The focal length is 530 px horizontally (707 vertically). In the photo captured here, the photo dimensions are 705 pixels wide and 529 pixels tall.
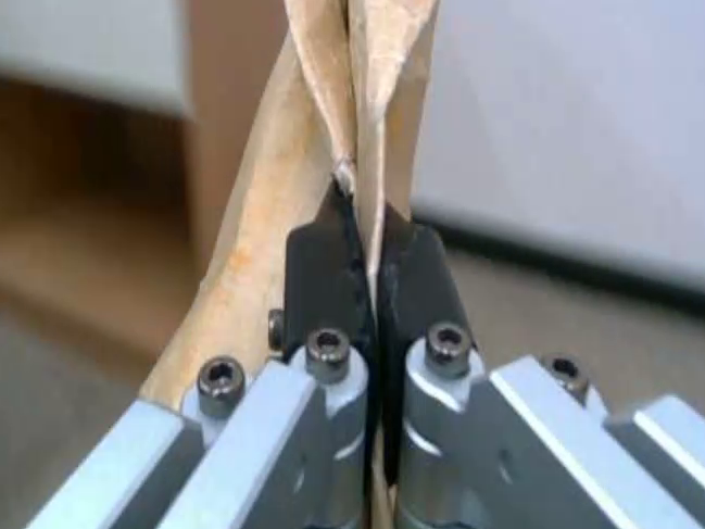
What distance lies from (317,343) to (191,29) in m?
0.382

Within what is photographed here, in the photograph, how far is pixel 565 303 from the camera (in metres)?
0.716

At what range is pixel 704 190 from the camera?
2.276ft

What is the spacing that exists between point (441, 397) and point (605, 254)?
0.740 m

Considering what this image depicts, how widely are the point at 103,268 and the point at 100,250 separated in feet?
0.105

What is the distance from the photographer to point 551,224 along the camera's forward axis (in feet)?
2.522

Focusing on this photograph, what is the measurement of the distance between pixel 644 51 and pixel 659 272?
0.741 feet

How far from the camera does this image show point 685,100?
66.0 cm

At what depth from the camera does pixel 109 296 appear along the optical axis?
1.829 ft

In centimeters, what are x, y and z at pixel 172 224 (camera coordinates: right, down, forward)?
(-23.2, -3.9, 66.0)

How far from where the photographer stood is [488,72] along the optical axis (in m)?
0.716

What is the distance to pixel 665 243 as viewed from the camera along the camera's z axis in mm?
732

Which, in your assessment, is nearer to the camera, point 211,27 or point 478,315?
point 211,27

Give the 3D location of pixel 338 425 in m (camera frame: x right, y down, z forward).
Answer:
(-0.003, 0.021, 0.093)

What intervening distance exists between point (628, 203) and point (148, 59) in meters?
0.621

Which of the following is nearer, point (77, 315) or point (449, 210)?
point (77, 315)

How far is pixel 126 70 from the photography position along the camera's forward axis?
41.0cm

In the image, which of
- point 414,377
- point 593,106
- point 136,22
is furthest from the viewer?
point 593,106

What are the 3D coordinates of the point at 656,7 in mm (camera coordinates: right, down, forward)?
(354, -227, 632)

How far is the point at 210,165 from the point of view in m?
0.486

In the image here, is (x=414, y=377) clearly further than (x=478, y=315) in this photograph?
No

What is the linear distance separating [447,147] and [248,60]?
0.352 m

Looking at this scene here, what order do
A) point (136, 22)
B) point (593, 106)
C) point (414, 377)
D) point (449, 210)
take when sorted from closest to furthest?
point (414, 377), point (136, 22), point (593, 106), point (449, 210)
